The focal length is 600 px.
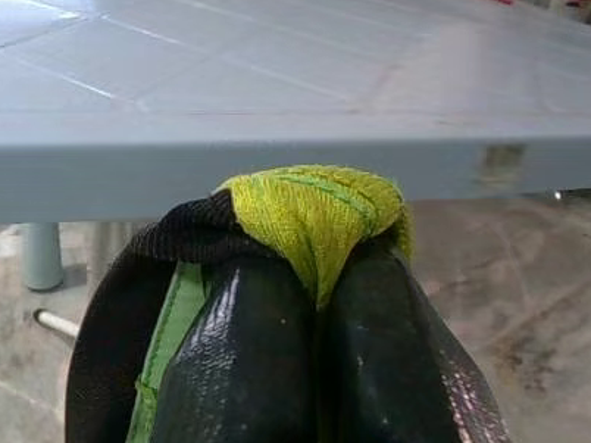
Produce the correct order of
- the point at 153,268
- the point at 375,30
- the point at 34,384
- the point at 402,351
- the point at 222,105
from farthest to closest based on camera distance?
1. the point at 34,384
2. the point at 375,30
3. the point at 222,105
4. the point at 153,268
5. the point at 402,351

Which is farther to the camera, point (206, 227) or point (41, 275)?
point (41, 275)

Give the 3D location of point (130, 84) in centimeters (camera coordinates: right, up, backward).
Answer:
(-9.2, 7.6, -32.3)

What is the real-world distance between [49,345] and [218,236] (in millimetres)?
1166

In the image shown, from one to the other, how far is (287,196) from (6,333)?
47.72 inches

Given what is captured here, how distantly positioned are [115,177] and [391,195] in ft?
0.691

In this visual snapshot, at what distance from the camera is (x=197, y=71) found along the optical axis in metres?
0.359

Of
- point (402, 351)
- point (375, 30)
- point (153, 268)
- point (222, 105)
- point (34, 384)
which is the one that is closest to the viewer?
point (402, 351)

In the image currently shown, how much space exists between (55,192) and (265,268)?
22.1 centimetres

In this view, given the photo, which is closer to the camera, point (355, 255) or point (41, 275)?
point (355, 255)

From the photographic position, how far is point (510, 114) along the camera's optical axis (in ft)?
1.223

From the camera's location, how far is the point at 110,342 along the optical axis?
0.107 m

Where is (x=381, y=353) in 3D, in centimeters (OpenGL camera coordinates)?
(0.9, -1.4, -6.4)

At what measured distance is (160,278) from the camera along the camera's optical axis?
0.324ft

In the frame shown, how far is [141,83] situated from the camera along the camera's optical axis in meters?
0.328

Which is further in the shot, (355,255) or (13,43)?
(13,43)

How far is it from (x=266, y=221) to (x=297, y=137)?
227mm

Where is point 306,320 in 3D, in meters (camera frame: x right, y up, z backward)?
(0.001, -0.012, -0.070)

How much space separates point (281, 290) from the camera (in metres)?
0.070

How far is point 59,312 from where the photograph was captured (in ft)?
3.887

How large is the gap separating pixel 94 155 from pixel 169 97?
0.219ft

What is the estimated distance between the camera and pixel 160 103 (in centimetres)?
30.5

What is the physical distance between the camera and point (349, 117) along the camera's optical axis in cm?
32.4
